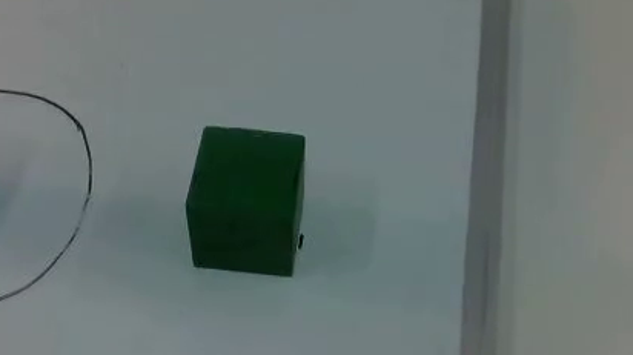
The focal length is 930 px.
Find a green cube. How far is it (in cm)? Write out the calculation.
Pixel: (246, 183)
Edge pixels: (237, 269), (252, 132)
Size in the image = √((252 - 237)² + (269 - 132)²) = 138 px
Real size ≈ 6.6 cm
Depth = focal length × real size / size in the image = 930 × 6.6 / 138 = 44.5 cm
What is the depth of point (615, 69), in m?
0.542
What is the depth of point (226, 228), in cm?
42.5
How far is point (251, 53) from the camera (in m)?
0.543
